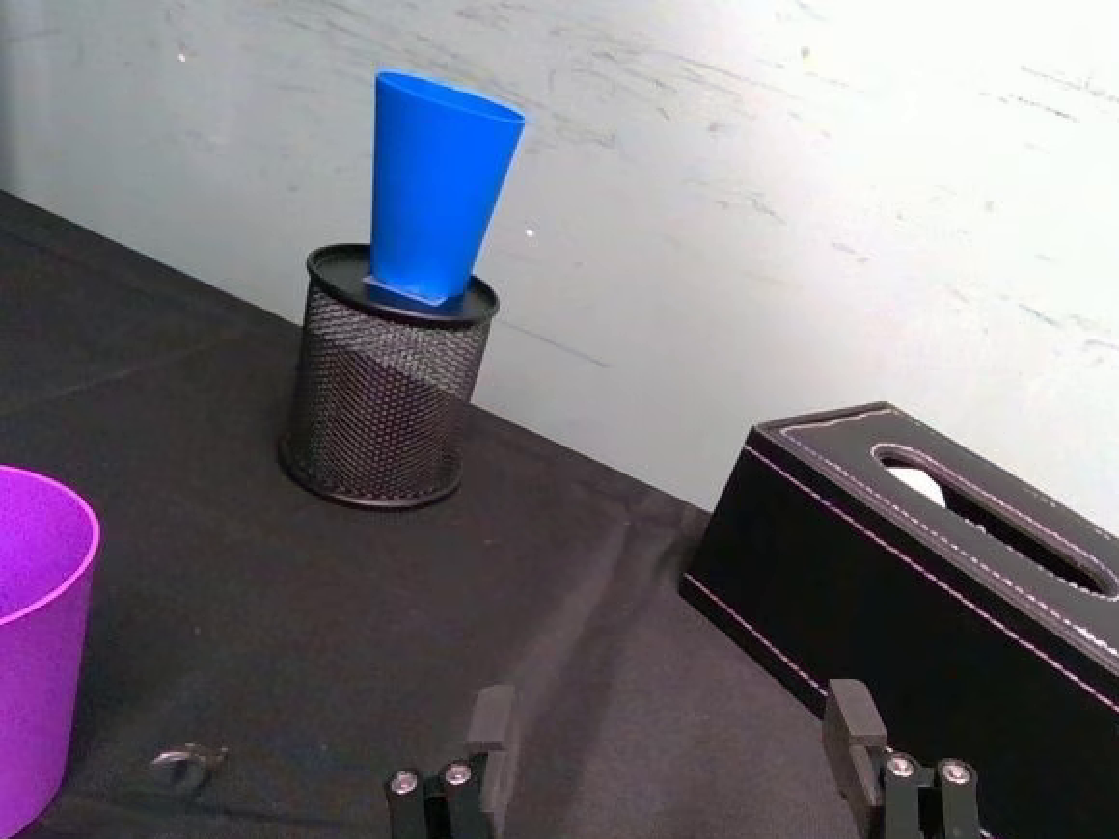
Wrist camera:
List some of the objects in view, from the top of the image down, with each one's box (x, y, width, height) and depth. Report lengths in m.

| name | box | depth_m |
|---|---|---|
| blue plastic cup | [370, 71, 155, 234] | 0.302 |
| black mesh pen holder | [280, 245, 218, 264] | 0.319 |

